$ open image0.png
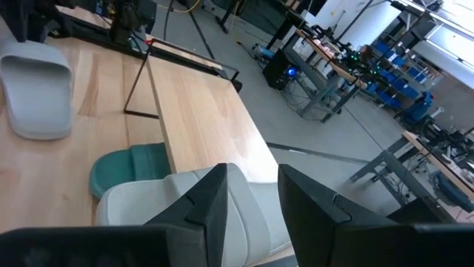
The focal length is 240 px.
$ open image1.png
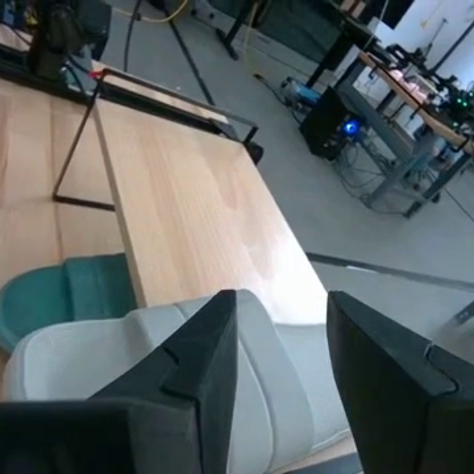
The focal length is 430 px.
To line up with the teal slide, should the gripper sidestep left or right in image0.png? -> left
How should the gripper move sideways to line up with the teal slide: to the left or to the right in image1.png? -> left
